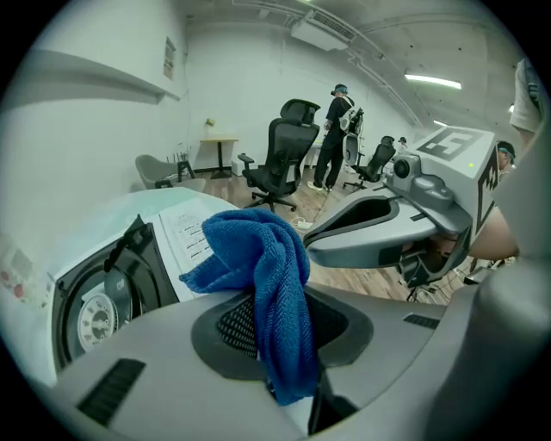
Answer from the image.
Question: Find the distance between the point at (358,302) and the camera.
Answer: 56 millimetres.

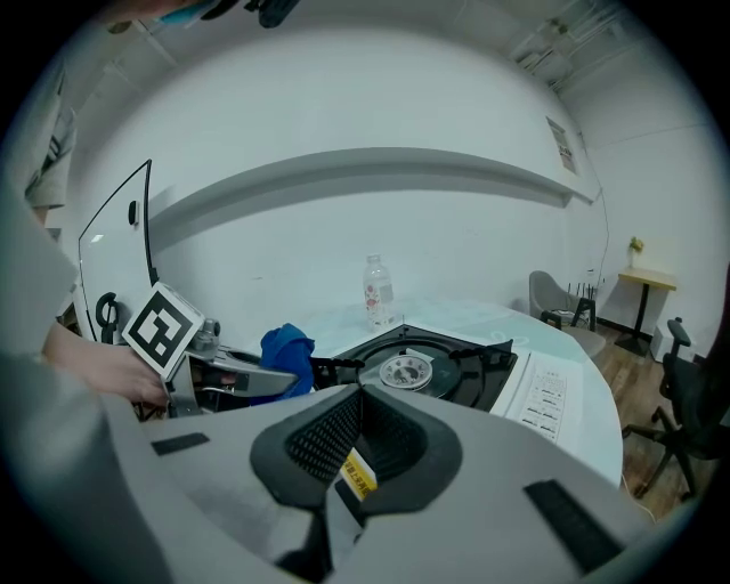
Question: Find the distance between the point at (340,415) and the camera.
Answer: 78 millimetres.

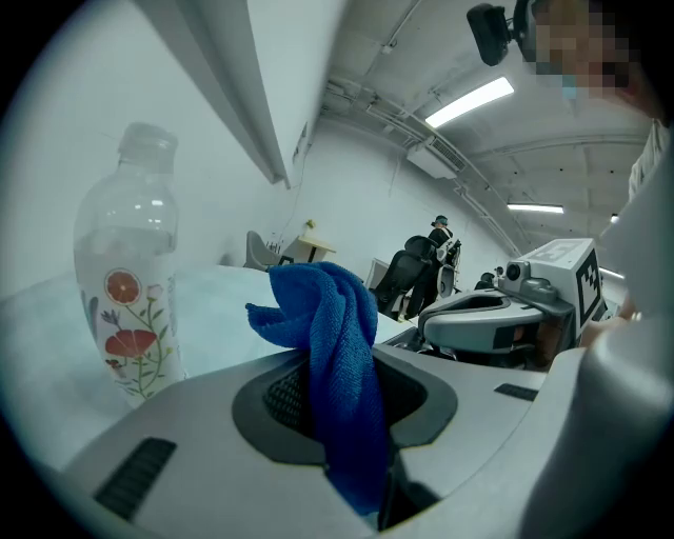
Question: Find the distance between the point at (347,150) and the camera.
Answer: 2509 millimetres.

